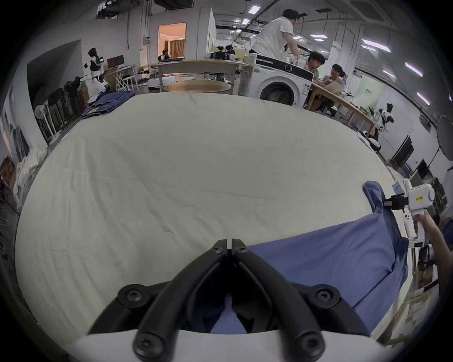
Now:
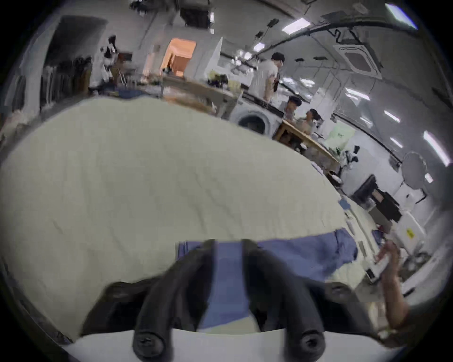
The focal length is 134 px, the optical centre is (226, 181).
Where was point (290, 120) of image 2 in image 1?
[317, 81]
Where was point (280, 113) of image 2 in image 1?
[308, 75]
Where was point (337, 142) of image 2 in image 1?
[368, 100]
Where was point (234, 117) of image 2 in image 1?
[254, 88]
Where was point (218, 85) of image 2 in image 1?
[225, 58]
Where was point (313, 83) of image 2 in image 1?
[325, 38]
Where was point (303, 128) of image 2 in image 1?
[334, 89]
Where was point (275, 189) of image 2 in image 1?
[340, 220]
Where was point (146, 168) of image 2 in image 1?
[124, 263]
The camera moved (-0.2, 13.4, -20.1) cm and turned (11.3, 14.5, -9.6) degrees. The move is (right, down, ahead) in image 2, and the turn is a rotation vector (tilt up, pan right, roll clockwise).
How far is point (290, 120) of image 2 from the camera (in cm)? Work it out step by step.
Same point in image 1: (317, 81)
Lens distortion: too large to triangulate
Depth by eye: about 209.3 cm
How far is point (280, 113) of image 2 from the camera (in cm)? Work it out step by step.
Same point in image 1: (308, 75)
Lens distortion: too large to triangulate
Depth by eye: about 133.3 cm
